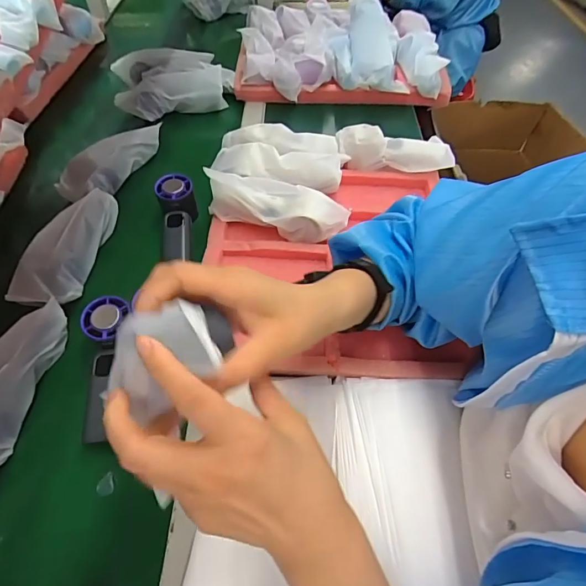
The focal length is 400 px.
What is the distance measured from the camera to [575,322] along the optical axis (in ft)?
0.705

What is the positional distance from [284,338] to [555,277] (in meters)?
0.162

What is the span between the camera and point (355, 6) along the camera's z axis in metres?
0.808

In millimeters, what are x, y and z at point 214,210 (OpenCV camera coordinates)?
(-109, -115, 562)

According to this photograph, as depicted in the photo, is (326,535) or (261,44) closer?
(326,535)

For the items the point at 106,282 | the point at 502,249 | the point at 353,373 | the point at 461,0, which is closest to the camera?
the point at 502,249

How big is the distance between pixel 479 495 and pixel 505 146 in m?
1.491

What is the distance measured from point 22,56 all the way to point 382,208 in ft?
2.250

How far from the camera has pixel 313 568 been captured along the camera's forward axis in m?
0.224

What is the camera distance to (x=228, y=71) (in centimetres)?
81.5

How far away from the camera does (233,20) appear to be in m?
1.131

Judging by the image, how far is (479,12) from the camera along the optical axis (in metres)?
1.204

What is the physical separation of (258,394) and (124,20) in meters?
1.626

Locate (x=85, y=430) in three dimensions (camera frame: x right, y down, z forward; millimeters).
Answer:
(-209, 138, 405)

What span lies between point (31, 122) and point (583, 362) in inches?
37.26

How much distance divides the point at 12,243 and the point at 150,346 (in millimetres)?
583

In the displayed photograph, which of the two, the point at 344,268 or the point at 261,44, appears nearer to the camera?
the point at 344,268

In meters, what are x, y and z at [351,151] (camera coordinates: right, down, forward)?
(0.090, -0.218, 0.618)

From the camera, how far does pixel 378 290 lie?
356 mm

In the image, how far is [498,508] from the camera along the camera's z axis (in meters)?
0.282

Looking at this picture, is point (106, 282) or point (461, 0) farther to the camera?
point (461, 0)

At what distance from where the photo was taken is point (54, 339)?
44.9 centimetres

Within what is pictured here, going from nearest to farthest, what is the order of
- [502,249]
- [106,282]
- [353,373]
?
[502,249]
[353,373]
[106,282]
